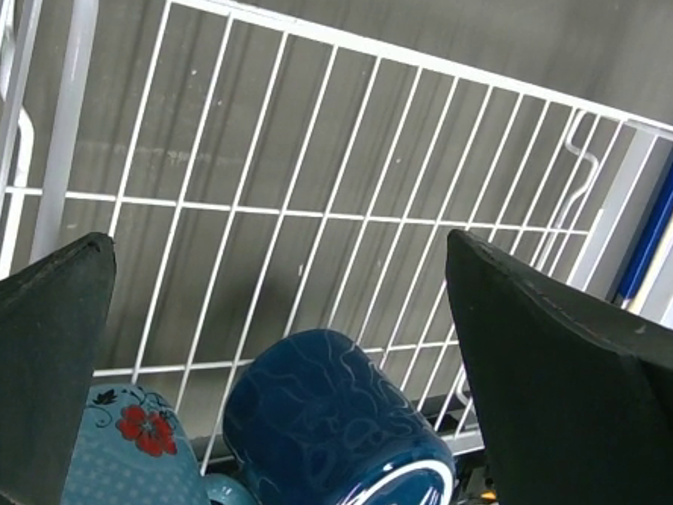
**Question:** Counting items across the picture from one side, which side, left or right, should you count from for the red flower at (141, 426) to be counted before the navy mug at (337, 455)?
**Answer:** Left.

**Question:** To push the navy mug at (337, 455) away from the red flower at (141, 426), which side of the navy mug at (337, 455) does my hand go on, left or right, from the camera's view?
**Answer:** Left.

